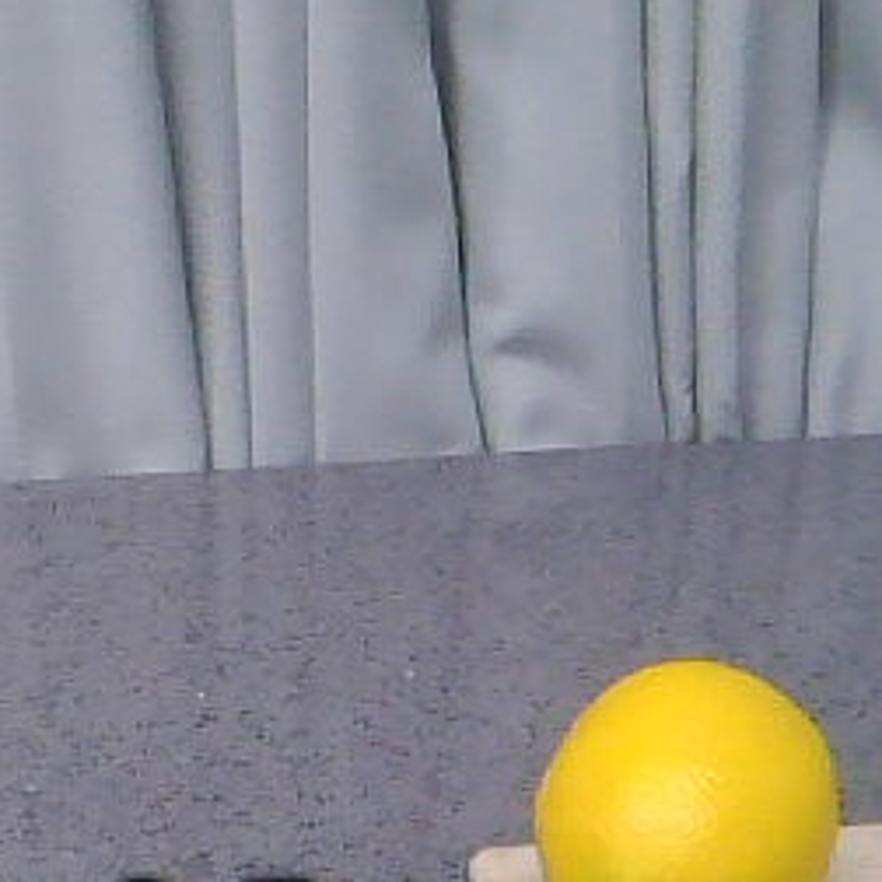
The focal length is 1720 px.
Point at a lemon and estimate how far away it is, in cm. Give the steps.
Position in the image: (691, 799)
Endpoints: (537, 826), (838, 826)
Size in the image = 838 - 537 = 301 px
Physical size ≈ 6.6 cm
Depth = focal length × physical size / size in the image = 1720 × 6.6 / 301 = 37.7 cm
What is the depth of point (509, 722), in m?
0.556
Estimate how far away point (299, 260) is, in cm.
72.6
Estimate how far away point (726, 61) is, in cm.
69.3
